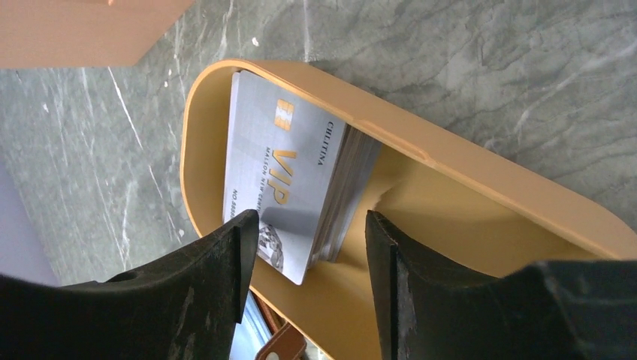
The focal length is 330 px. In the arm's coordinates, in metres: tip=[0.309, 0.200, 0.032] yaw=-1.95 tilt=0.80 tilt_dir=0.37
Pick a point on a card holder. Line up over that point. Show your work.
Card holder: pixel (494, 215)
Spot straight below the gripper: (311, 219)
Error right in the image ≈ 0.071 m
Error up in the image ≈ 0.012 m
Image right, in the arm's axes = (cos(yaw), sin(yaw)) = (cos(-1.95), sin(-1.95)) = (-0.370, -0.929)
Image up, in the arm's axes = (-sin(yaw), cos(yaw)) = (0.929, -0.370)
Move = error right × image right + error up × image up = 0.071 × (-0.370, -0.929) + 0.012 × (0.929, -0.370) = (-0.015, -0.070) m
New position = tip + move = (0.309, 0.200) + (-0.015, -0.070) = (0.294, 0.130) m
Distance to move = √((-0.015)² + (-0.070)²) = 0.072 m
Lined up already (within 0.02 m)? 0.072 ≥ 0.02, so no
